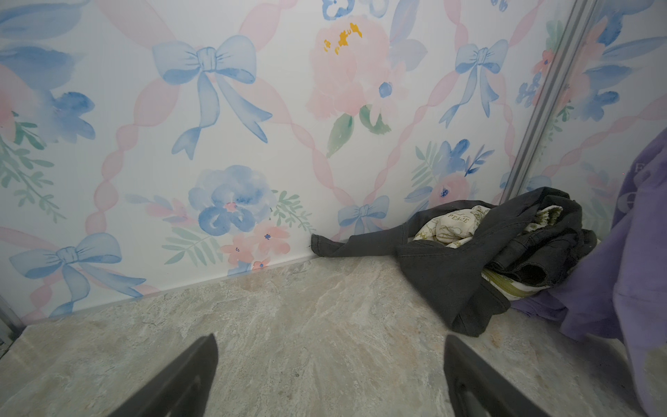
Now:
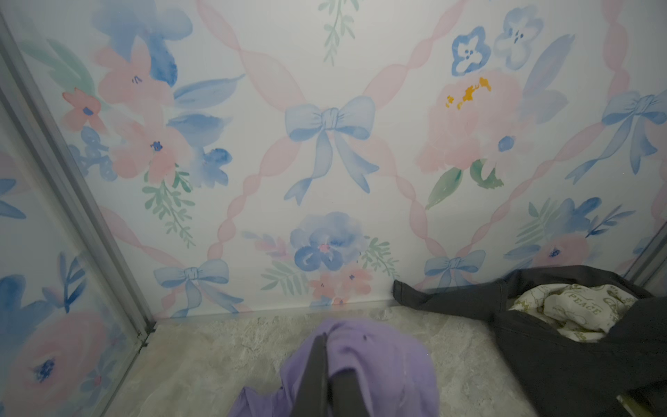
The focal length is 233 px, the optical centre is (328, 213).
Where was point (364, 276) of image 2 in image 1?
[281, 234]
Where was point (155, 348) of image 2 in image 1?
[20, 350]
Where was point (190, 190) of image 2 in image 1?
[42, 146]
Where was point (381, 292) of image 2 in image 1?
[301, 248]
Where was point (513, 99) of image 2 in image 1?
[383, 47]
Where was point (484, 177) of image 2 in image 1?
[373, 123]
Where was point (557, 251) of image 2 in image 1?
[446, 191]
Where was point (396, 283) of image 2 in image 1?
[313, 236]
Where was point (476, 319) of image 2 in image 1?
[385, 255]
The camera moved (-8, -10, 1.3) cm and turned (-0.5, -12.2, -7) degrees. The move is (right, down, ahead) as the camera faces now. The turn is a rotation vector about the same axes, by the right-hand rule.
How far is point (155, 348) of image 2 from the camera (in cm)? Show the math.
In image 1: (20, 350)
Lens distortion: small, but non-square pixels can throw off triangulation
Estimated depth ≈ 44.1 cm
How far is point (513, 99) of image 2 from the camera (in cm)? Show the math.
In image 1: (383, 47)
Lens distortion: small, but non-square pixels can throw off triangulation
Estimated depth ≈ 38.8 cm
